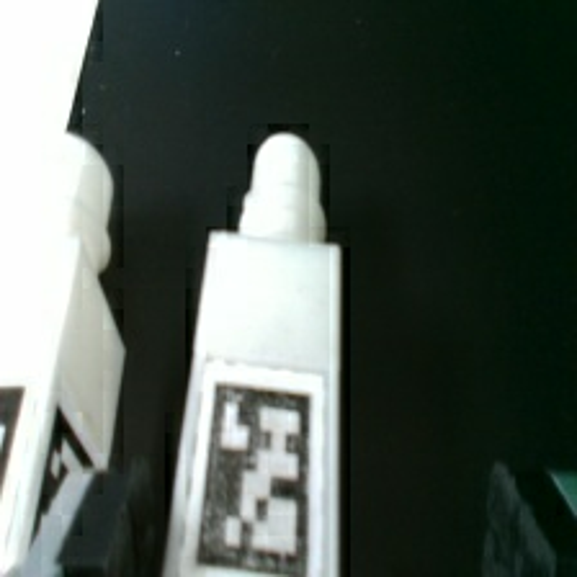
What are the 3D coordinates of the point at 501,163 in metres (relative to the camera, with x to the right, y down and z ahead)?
(0.073, -0.024, 0.144)

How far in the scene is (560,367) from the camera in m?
0.117

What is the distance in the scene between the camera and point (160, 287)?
127 mm

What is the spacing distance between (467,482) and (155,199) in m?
0.108

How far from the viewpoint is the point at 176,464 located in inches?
4.28

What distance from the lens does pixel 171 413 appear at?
0.371 feet

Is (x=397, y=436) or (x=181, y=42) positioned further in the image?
(x=181, y=42)

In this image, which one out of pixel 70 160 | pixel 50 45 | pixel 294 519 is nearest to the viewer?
pixel 294 519

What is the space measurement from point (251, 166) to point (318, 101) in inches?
1.22

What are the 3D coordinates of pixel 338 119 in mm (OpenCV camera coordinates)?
(17, -34, 151)

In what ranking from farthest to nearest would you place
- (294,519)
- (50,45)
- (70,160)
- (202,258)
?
1. (50,45)
2. (202,258)
3. (70,160)
4. (294,519)

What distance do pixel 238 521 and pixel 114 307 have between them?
0.071m

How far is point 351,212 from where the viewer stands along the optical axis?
0.137 meters

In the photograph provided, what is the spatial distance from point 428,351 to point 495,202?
44 millimetres

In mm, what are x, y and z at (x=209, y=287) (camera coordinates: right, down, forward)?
(-18, 0, 90)

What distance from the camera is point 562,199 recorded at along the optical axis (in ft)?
0.454

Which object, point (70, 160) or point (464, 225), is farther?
point (464, 225)

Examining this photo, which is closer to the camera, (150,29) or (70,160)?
(70,160)

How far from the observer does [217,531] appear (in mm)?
72

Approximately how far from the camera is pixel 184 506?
0.243 ft

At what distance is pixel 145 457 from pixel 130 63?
0.313ft

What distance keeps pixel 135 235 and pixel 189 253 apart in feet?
0.061

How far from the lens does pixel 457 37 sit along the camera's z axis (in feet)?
0.549
